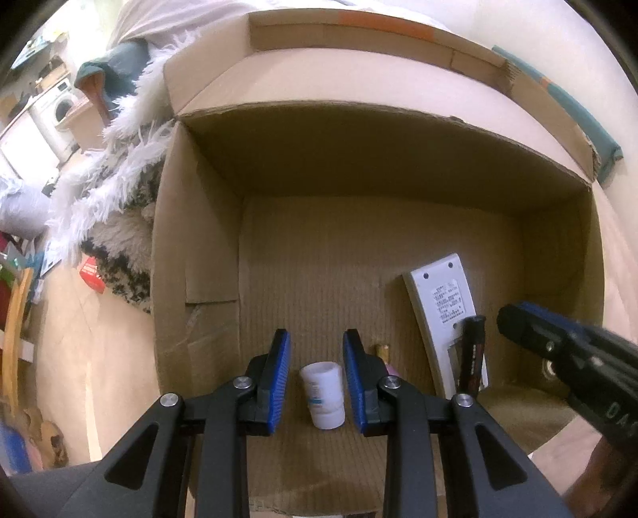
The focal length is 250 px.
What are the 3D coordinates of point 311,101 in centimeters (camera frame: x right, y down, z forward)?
(-0.2, -6.8, 8.1)

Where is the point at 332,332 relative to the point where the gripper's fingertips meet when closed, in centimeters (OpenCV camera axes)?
(1.2, 1.1, 4.6)

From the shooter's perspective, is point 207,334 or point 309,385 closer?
point 207,334

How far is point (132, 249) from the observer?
0.151 metres

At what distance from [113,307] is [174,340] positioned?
19.5 cm

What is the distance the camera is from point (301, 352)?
0.175 meters

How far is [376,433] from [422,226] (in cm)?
16.2

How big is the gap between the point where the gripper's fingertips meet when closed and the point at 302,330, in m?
0.048

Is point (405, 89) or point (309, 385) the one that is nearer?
point (405, 89)

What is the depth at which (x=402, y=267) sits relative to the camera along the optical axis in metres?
0.182

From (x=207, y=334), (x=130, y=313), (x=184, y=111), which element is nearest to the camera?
(x=184, y=111)

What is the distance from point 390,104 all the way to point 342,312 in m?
0.140

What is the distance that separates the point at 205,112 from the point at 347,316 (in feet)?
0.514

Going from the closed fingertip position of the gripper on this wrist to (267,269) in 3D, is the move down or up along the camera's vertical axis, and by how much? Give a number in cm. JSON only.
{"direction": "up", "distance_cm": 3.6}

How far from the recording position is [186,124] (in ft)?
0.273

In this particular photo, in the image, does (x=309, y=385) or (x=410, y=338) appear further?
(x=410, y=338)

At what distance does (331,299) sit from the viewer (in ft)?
0.588

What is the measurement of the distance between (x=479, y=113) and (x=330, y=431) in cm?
23.8

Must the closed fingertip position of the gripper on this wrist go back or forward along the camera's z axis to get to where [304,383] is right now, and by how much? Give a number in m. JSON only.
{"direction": "forward", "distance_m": 0.026}

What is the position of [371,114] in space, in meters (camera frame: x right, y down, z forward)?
(0.023, -0.065, 0.086)

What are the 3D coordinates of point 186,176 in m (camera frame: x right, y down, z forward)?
(-0.058, -0.042, 0.092)

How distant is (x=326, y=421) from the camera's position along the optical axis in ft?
0.492

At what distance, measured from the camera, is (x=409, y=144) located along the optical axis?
10.5 centimetres

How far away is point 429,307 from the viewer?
15.9 centimetres

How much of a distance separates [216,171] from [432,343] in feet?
0.601

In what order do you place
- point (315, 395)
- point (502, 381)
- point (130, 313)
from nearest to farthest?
point (315, 395) < point (502, 381) < point (130, 313)

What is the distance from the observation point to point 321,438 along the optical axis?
0.158 m
